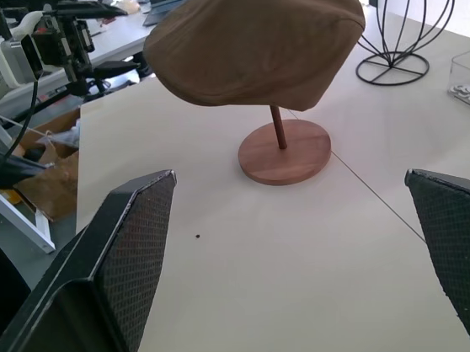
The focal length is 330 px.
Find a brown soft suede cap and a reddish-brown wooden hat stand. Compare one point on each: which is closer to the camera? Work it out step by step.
Brown soft suede cap: at (266, 35), depth ≈ 32.8 cm
Reddish-brown wooden hat stand: at (283, 153), depth ≈ 50.9 cm
Compare the depths: 32.8 < 50.9
Closer: brown soft suede cap
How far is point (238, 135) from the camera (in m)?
0.588
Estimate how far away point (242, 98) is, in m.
0.351
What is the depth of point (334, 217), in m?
0.410
